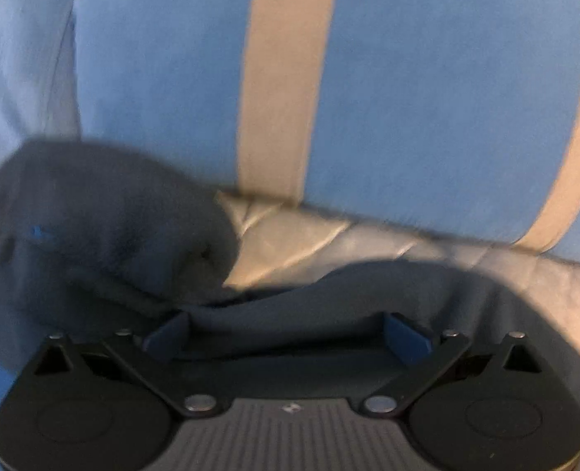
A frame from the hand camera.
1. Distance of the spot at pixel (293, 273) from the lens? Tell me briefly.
The spot at pixel (293, 273) is at a depth of 7.4 in.
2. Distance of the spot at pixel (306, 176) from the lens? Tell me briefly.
The spot at pixel (306, 176) is at a depth of 7.0 in.
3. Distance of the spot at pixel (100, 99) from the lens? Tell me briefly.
The spot at pixel (100, 99) is at a depth of 6.5 in.
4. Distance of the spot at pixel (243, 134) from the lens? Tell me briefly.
The spot at pixel (243, 134) is at a depth of 6.6 in.
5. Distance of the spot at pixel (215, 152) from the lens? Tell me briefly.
The spot at pixel (215, 152) is at a depth of 7.0 in.
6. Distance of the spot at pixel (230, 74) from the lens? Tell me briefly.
The spot at pixel (230, 74) is at a depth of 5.9 in.
